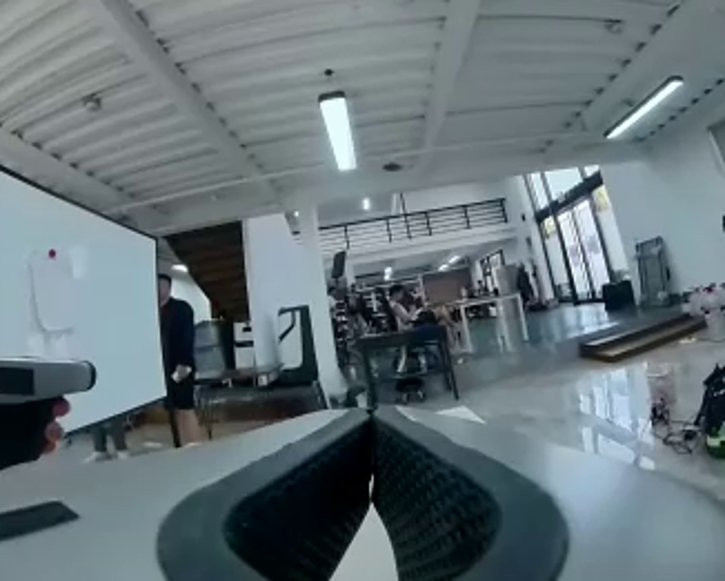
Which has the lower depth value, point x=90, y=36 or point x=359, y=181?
Point x=90, y=36.
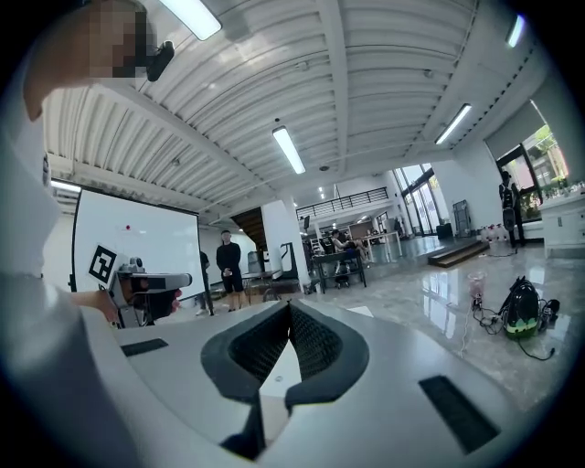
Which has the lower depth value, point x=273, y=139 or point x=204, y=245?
Point x=273, y=139.
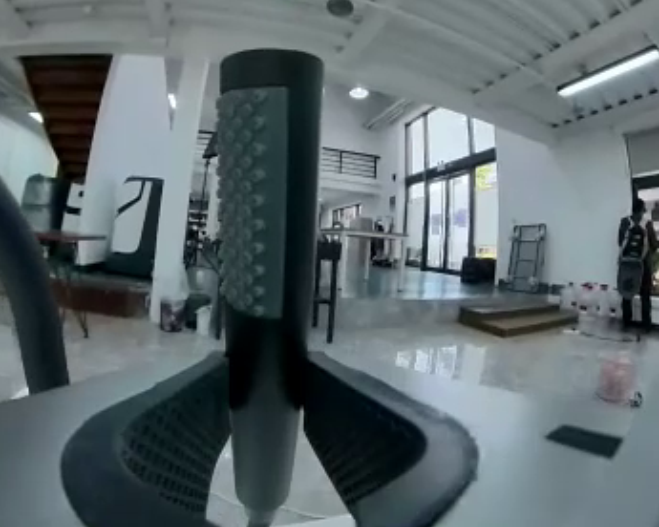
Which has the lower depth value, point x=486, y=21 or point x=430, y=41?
Point x=486, y=21.
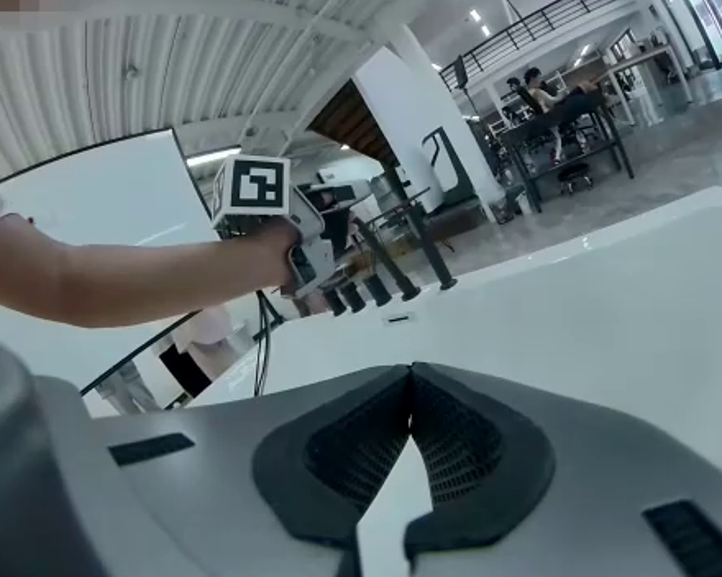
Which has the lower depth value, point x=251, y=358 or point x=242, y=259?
Point x=242, y=259.
